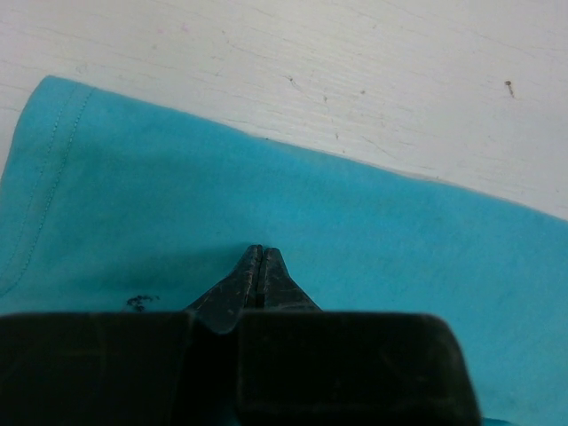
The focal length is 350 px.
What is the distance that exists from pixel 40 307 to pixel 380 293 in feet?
0.498

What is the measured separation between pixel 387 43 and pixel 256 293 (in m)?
0.152

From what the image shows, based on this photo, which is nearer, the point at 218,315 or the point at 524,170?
the point at 218,315

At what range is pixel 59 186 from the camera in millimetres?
143

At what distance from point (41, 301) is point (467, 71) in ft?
0.772

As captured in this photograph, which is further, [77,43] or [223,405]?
[77,43]

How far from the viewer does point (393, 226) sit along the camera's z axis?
0.175m

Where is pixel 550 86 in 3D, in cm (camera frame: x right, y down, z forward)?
(15.8, -7.5, 19.9)

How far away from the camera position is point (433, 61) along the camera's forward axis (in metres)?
0.184

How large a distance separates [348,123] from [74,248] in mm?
138

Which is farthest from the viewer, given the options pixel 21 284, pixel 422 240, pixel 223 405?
pixel 422 240

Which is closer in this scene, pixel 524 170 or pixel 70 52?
pixel 70 52

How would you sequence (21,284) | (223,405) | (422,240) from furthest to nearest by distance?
(422,240) > (21,284) > (223,405)

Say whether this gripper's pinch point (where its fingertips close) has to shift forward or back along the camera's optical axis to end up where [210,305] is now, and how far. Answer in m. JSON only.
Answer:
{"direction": "back", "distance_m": 0.065}

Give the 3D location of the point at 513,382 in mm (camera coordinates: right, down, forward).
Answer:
(130, 92, 190)

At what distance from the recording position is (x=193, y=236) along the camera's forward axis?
0.505 feet

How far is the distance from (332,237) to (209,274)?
0.197 feet

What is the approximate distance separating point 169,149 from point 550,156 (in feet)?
0.692

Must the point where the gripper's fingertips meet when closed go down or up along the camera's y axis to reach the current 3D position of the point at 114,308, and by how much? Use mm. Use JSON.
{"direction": "down", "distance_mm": 22}

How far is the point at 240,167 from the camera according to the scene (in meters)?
0.159

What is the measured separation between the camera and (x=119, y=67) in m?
0.153

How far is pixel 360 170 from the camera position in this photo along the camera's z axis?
0.568 feet

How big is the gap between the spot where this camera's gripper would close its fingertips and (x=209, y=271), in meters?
0.027

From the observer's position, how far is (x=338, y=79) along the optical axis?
17.3 centimetres

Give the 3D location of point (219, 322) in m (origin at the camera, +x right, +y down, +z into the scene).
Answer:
(-0.012, 0.022, 0.072)

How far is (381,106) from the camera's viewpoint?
178 mm

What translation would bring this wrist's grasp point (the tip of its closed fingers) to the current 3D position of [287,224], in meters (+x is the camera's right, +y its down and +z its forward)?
(0.010, -0.013, 0.014)
